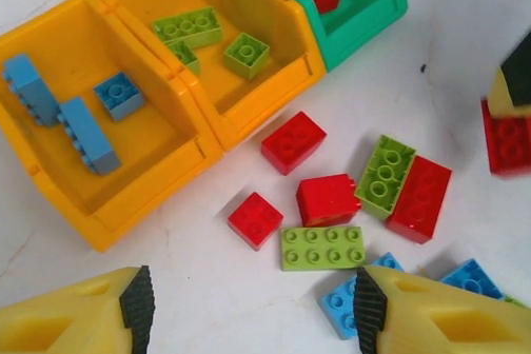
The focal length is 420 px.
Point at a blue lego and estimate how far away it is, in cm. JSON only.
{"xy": [27, 85], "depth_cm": 32.1}
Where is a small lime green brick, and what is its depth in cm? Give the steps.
Position in the image: (246, 57)
Edge pixels: (228, 46), (264, 65)
Size in the image = sqrt((264 - 228)**2 + (65 - 46)**2) = 41 px
Actual size ~ 3.8 cm
Depth = focal length * actual size / size in the image = 420 * 3.8 / 41 = 38.9 cm
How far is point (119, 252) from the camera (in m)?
0.32
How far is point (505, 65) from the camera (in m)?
0.29
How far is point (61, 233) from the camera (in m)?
0.33
